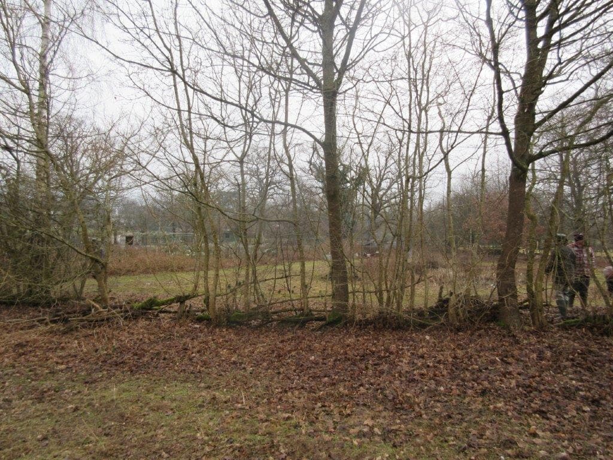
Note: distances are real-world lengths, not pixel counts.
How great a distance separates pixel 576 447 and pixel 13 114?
10.7m

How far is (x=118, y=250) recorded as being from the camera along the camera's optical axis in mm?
11523

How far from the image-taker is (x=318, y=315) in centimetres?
711

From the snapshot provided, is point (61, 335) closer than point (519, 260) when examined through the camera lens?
No

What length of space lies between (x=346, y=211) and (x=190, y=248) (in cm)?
454

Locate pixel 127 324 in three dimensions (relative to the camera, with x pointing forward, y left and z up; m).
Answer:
(7.66, 3.73, -1.96)

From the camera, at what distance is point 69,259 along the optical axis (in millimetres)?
9453

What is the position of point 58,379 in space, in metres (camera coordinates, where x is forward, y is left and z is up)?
(5.07, 3.42, -2.06)

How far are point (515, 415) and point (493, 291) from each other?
3160mm

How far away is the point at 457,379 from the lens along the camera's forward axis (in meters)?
4.41

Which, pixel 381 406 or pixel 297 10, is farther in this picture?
pixel 297 10

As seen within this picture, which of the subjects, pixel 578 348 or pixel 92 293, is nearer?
pixel 578 348

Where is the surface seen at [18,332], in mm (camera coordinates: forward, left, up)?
(7270, 5682, -2016)

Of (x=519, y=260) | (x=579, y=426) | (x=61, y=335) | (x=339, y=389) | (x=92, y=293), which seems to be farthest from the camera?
(x=92, y=293)

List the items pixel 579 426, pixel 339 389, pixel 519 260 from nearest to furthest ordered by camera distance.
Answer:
pixel 579 426 < pixel 339 389 < pixel 519 260

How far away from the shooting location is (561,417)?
345cm

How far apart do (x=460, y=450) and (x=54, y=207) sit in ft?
31.5

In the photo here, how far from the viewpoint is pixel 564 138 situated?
5.19 metres

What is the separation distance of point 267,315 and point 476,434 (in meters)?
4.65

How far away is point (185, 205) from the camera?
7969 mm

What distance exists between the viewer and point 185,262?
36.3 feet

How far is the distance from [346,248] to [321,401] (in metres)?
3.32

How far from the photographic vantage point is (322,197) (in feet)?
23.8
